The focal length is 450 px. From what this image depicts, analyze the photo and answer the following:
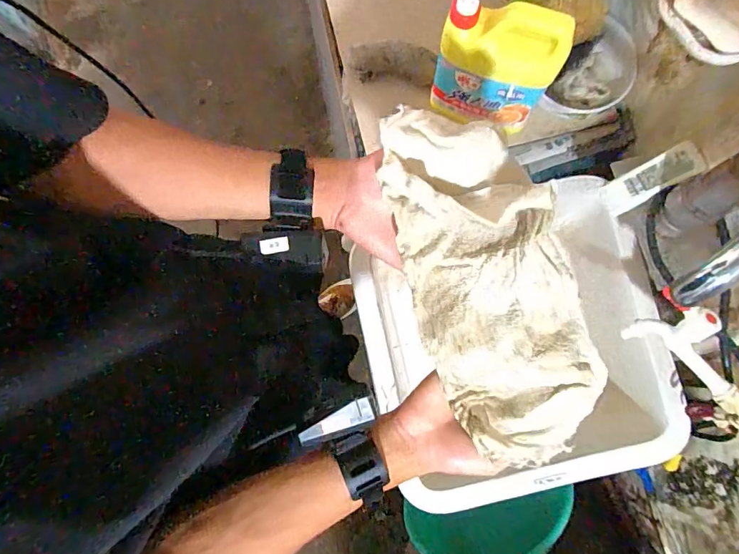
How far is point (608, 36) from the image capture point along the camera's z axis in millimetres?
647

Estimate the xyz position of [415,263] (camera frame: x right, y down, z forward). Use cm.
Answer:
(3.8, -1.1, 36.3)

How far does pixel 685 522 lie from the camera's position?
2.768 ft

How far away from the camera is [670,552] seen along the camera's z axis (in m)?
0.924

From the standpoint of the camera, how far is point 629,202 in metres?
0.561

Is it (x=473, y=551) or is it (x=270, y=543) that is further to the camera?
(x=473, y=551)

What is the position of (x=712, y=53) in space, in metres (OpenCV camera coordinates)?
(0.336, -0.219, 0.430)

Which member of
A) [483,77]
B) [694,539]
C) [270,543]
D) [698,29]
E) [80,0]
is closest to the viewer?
[270,543]

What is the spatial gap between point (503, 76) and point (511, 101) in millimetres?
44

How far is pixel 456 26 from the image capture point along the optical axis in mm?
508

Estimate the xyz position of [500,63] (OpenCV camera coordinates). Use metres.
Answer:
(0.155, -0.251, 0.526)

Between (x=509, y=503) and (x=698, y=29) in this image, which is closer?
(x=698, y=29)

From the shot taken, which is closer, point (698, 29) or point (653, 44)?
point (698, 29)

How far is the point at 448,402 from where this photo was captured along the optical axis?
399 mm

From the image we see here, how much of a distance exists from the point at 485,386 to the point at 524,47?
379 millimetres

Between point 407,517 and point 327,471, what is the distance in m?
0.762

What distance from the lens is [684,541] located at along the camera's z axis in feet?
2.850

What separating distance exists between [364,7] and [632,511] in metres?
1.276

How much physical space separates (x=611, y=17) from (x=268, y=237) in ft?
1.970

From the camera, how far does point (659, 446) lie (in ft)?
2.131

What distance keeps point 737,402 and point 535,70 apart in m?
0.455

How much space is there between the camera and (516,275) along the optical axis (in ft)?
1.131

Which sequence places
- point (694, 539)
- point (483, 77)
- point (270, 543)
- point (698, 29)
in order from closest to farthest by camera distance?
point (270, 543), point (698, 29), point (483, 77), point (694, 539)
